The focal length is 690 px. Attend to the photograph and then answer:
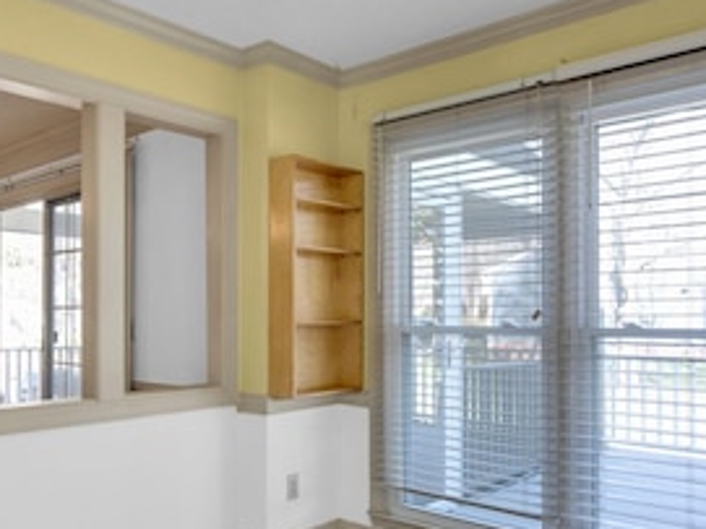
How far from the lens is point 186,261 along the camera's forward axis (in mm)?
4203

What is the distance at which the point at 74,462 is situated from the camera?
9.00ft

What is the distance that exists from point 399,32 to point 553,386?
5.88 ft

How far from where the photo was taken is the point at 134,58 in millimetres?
3096

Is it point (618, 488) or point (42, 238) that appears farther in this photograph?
point (42, 238)

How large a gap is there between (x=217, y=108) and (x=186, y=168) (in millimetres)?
836

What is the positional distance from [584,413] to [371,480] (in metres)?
1.17

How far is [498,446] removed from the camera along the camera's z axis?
11.1 ft

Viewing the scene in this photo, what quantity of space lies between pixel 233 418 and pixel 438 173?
1625 mm

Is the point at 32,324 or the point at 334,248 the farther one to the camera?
the point at 32,324

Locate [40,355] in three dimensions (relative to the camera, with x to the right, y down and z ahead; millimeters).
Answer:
(-2629, 764, 5369)

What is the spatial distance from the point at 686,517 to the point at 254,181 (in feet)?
7.71

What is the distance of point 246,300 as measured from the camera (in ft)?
11.7

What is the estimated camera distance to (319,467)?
376cm

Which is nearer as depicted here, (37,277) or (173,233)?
(173,233)

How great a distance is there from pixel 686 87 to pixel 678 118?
118 mm

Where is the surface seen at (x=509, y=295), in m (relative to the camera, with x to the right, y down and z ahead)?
(0.67, 0.15, 3.39)

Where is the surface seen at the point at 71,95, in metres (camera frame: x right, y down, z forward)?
(-1.22, -0.72, 2.83)

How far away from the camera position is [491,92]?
346 cm

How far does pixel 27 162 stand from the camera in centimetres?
504

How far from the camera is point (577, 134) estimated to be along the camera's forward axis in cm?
325

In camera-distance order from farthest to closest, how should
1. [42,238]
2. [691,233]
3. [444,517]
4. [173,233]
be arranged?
[42,238]
[173,233]
[444,517]
[691,233]

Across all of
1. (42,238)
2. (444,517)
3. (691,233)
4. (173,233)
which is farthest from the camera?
(42,238)
